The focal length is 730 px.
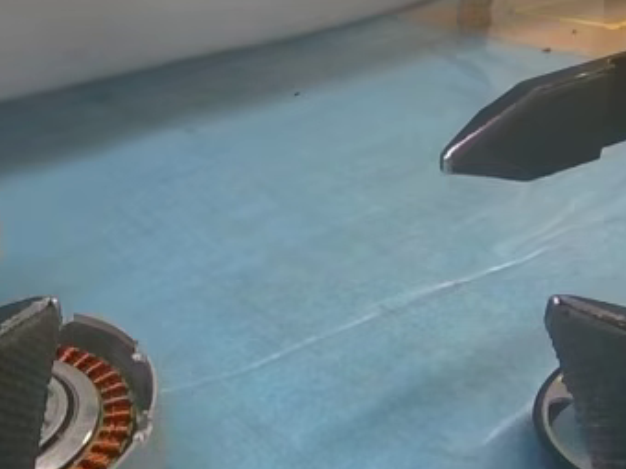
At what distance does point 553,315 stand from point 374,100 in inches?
17.88

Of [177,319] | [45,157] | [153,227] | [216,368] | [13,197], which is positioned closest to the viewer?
[216,368]

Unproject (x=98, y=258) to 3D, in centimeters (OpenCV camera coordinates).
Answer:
(-10.1, 1.1, 33.6)

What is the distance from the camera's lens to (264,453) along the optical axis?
0.221 m

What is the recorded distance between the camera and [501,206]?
377mm

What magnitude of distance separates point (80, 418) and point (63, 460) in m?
0.015

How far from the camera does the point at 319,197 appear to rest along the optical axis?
0.392 meters

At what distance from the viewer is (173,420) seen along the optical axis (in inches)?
9.24

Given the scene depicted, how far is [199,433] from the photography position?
0.229 metres

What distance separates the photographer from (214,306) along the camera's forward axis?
0.297 meters

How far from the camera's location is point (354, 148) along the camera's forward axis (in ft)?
1.509

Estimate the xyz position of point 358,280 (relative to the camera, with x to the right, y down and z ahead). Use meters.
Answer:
(0.019, 0.020, 0.314)

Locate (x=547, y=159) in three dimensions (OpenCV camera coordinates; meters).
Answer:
(0.064, -0.020, 0.208)

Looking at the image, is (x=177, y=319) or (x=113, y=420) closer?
(x=113, y=420)

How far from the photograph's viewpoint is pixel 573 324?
10.0cm

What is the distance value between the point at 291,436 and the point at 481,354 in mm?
80

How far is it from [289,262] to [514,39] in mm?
457

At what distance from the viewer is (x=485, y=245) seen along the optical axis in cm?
34.1

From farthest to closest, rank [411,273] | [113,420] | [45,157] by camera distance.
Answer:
[45,157] > [411,273] > [113,420]

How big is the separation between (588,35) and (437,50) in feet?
0.455

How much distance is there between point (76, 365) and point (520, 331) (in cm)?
16.2

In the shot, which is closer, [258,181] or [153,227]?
[153,227]

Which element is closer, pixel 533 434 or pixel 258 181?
pixel 533 434
